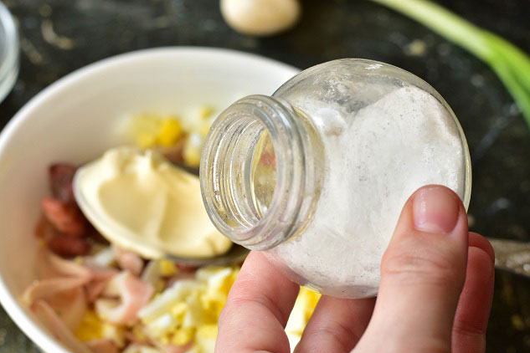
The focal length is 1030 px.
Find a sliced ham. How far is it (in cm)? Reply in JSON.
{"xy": [64, 333], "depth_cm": 40.8}
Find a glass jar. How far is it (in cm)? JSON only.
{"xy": [331, 170], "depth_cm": 30.7}
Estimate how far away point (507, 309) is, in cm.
45.5
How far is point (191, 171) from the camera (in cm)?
45.6
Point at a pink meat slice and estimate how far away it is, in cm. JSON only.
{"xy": [52, 287], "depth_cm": 42.2}
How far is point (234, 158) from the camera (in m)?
0.333
